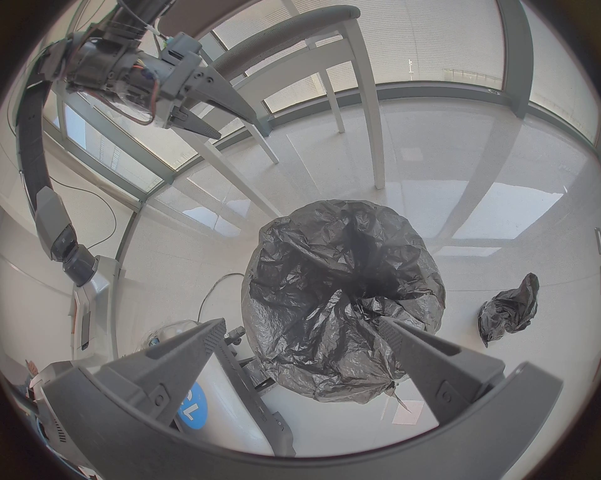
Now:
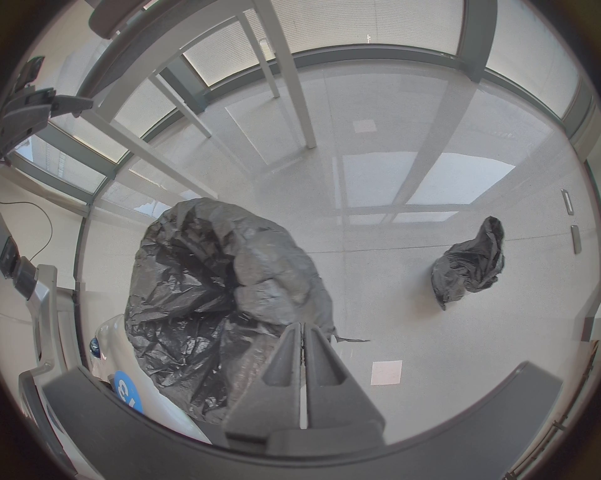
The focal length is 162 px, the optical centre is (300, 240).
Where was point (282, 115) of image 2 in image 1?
[348, 150]
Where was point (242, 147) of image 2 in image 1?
[311, 177]
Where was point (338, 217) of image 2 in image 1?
hidden
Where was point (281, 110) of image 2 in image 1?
[347, 145]
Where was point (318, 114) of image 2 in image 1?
[383, 153]
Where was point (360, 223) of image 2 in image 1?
hidden
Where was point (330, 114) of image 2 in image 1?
[394, 154]
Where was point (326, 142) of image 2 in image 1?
[392, 183]
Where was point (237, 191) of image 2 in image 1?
hidden
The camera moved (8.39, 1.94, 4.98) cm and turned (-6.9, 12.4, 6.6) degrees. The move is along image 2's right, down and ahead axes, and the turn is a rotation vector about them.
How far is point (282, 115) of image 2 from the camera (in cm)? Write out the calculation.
Same point in image 1: (348, 150)
Lens distortion: too large to triangulate
Depth ≈ 48.3 cm
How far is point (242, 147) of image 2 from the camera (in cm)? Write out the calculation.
Same point in image 1: (311, 177)
Lens distortion: too large to triangulate
Depth ≈ 48.9 cm
